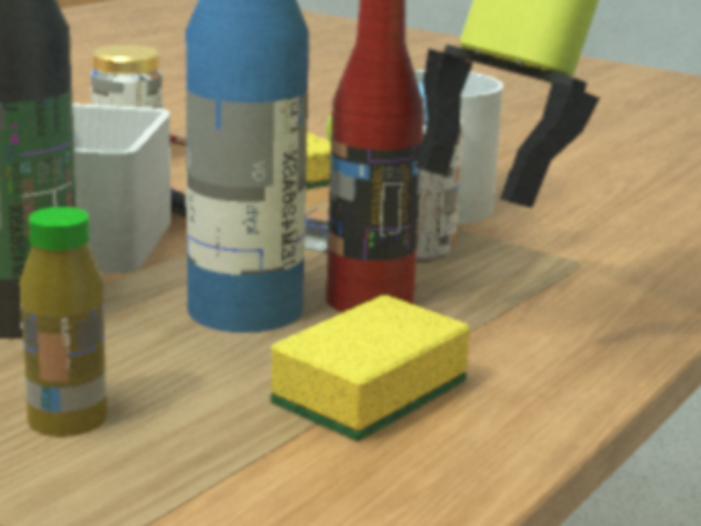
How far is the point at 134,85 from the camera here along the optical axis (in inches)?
42.65

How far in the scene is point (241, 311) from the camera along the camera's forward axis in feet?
2.605

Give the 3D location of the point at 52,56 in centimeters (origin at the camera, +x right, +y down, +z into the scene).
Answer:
(-17.4, -12.1, 73.3)

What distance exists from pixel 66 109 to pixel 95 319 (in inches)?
6.31

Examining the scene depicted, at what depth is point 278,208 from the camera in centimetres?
77.7

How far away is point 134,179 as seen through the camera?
2.855 feet

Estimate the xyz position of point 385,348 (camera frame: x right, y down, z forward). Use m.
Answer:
(0.019, 0.047, 0.701)

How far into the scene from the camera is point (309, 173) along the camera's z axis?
1.073 meters

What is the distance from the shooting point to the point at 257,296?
0.792 m

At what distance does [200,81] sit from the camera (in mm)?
751

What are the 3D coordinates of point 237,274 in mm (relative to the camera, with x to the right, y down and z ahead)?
(-70, 7, 785)

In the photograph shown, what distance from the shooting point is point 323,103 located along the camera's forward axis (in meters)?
1.359

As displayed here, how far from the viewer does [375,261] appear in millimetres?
814
